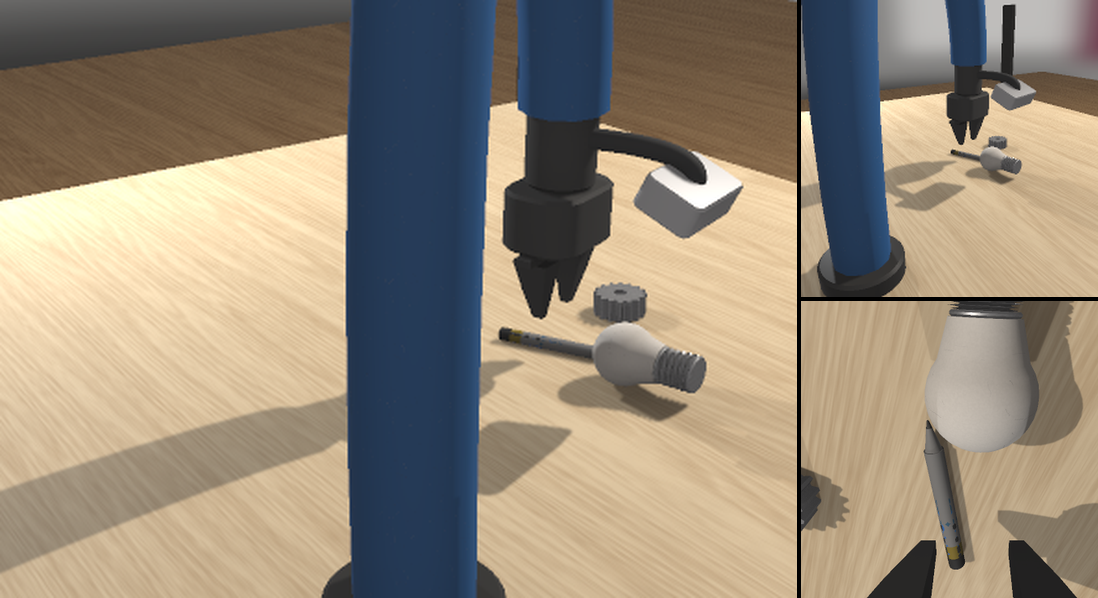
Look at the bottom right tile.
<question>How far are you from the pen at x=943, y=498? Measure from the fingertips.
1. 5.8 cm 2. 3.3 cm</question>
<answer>2</answer>
